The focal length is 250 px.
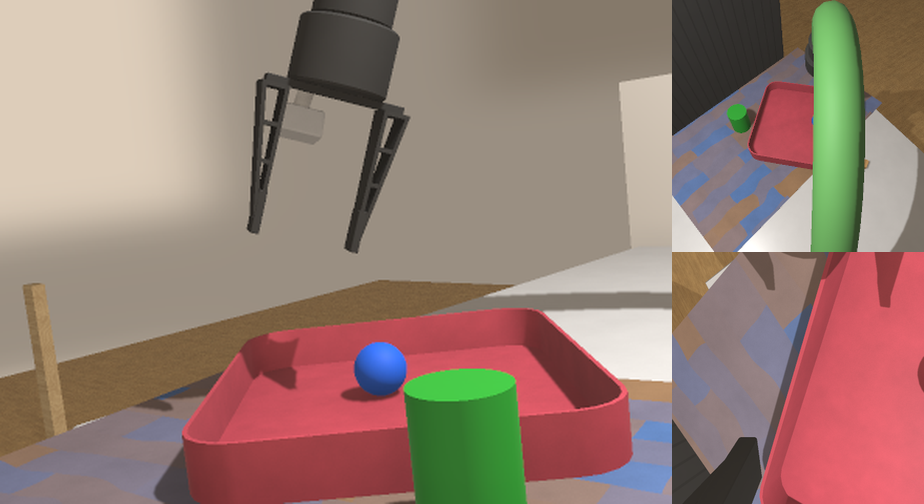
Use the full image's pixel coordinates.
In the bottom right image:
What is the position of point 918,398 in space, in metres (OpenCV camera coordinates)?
(0.101, 0.017, 0.198)

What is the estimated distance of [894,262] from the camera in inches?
7.28

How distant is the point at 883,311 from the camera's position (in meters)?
0.20

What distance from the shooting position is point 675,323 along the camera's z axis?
58.09 inches

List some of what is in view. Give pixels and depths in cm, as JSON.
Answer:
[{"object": "tray", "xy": [885, 368], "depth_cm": 20.5}]

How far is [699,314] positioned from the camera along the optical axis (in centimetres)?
28.4

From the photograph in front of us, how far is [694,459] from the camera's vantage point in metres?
0.57

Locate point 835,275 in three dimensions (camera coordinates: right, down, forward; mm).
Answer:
(30, -79, 191)

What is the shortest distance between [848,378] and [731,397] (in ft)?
0.45

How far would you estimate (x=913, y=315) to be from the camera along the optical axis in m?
0.19

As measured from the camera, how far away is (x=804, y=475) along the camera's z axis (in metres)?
0.27

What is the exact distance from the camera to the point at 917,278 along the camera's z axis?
18.0 centimetres
